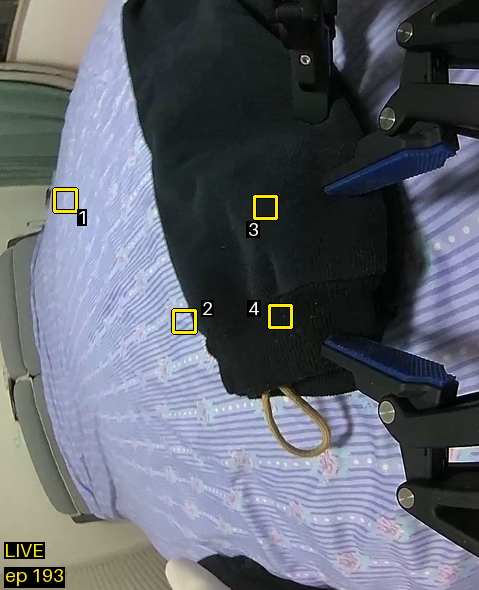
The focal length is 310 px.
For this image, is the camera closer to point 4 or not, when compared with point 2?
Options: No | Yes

Yes

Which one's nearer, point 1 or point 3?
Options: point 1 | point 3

point 3

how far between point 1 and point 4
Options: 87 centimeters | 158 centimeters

87 centimeters

